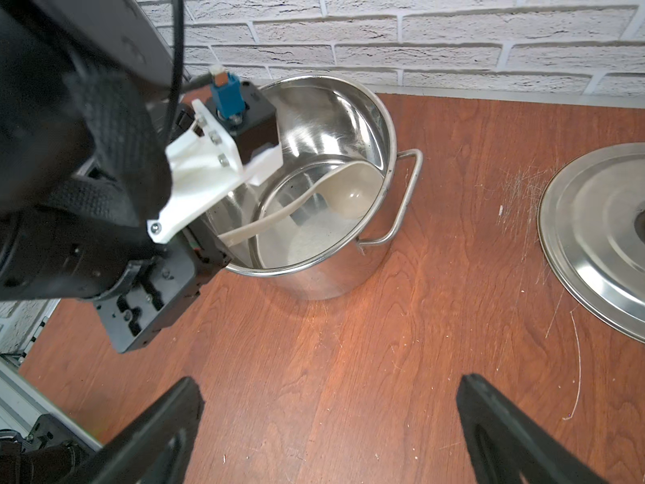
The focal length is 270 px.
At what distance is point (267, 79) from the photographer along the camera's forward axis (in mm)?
604

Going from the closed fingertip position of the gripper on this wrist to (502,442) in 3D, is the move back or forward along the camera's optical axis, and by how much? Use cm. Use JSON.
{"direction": "back", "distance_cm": 1.8}

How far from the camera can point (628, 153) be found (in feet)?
1.194

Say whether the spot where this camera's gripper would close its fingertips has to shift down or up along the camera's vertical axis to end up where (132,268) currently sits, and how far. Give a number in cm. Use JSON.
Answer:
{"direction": "up", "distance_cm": 3.5}

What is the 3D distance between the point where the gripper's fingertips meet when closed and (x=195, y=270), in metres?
0.102

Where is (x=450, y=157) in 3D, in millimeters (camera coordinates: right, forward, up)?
(214, 446, 132)

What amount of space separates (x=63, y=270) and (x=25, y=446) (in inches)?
21.69

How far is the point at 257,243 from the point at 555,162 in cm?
48.5

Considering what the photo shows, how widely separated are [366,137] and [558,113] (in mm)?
326

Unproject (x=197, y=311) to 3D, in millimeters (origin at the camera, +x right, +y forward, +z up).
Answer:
(-208, 464, -108)

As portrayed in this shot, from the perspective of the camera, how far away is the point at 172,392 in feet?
0.278

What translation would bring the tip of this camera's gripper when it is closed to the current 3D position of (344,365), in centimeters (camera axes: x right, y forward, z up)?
(2.6, 28.0, -10.9)

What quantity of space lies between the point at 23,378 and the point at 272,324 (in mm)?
483

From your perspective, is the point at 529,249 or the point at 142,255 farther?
the point at 529,249

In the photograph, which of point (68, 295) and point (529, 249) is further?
point (529, 249)

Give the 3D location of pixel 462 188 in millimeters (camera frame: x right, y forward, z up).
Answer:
(223, 421, 80)

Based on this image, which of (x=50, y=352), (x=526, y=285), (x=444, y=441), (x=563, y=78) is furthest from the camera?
(x=50, y=352)

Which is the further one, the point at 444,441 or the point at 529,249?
the point at 529,249

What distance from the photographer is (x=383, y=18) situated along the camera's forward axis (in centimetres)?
44.5

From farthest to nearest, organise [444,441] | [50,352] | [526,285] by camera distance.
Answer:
[50,352] → [526,285] → [444,441]

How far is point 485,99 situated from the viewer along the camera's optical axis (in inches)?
18.97

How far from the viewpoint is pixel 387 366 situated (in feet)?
1.185

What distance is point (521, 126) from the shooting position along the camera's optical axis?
0.431m

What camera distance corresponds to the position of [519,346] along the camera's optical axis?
331 millimetres

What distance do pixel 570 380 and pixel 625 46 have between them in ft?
1.500

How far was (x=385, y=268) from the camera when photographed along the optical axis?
0.408 m

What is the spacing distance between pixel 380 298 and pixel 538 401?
0.210 m
